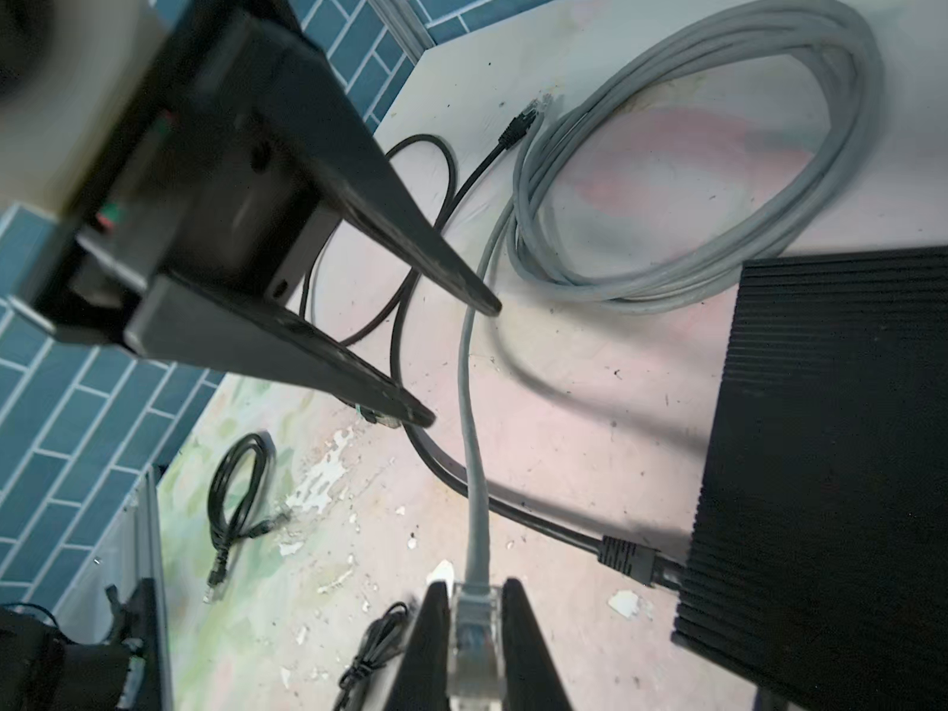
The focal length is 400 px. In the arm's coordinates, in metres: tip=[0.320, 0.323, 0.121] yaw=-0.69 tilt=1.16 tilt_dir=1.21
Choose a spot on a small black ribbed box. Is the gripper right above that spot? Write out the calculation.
Small black ribbed box: pixel (833, 581)
Spot straight below the gripper: (473, 602)
Offset right in the picture ≈ 0.074 m
Offset up in the picture ≈ 0.006 m
Picture right, in the arm's axes = (cos(yaw), sin(yaw)) = (cos(-0.69), sin(-0.69)) = (0.771, -0.637)
Picture up, in the arm's axes = (-sin(yaw), cos(yaw)) = (0.637, 0.771)
Move = offset right × picture right + offset up × picture up = 0.074 × (0.771, -0.637) + 0.006 × (0.637, 0.771) = (0.061, -0.043) m
New position = tip + move = (0.320, 0.323) + (0.061, -0.043) = (0.381, 0.280) m
Length of the move = √(0.061² + (-0.043)²) = 0.075 m
Lined up (within 0.02 m)? 0.075 ≥ 0.02, so no
